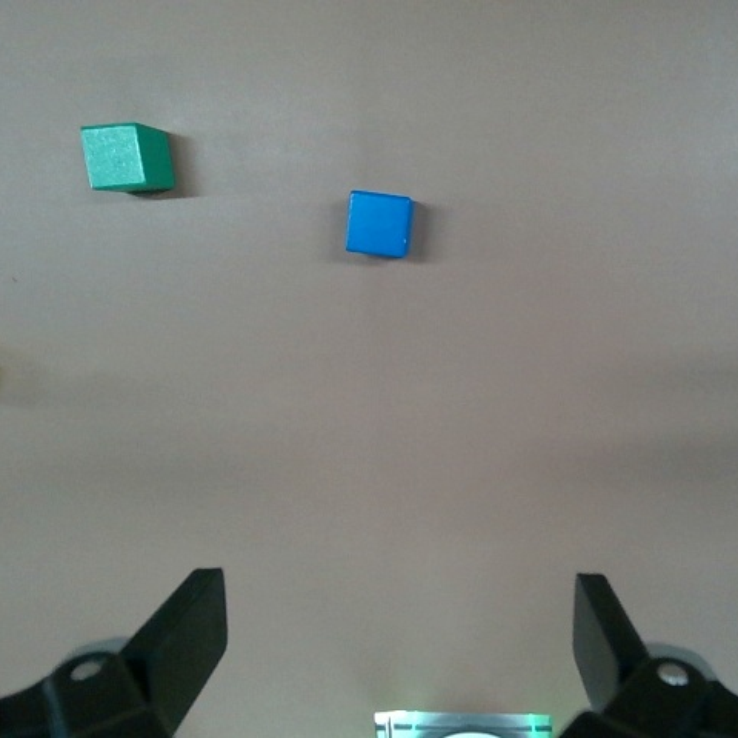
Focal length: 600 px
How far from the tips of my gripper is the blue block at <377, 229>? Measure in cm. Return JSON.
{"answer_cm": 38.0}
